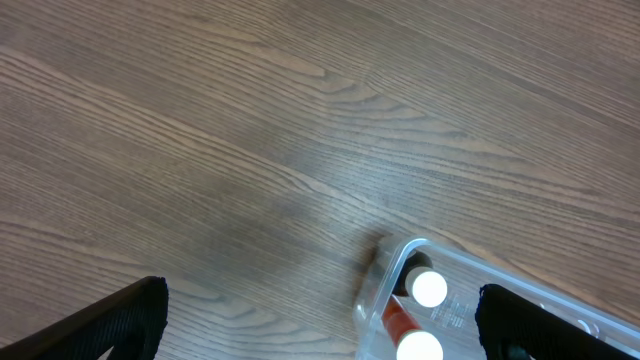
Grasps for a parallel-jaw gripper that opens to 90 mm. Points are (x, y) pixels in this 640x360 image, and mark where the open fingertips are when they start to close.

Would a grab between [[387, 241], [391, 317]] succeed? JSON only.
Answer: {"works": false, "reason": "slips"}

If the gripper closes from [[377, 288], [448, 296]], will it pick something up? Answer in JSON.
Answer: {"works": true}

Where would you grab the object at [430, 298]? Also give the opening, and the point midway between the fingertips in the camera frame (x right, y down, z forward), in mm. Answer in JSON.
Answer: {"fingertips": [[398, 301], [431, 255]], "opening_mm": 51, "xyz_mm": [85, 88, 293]}

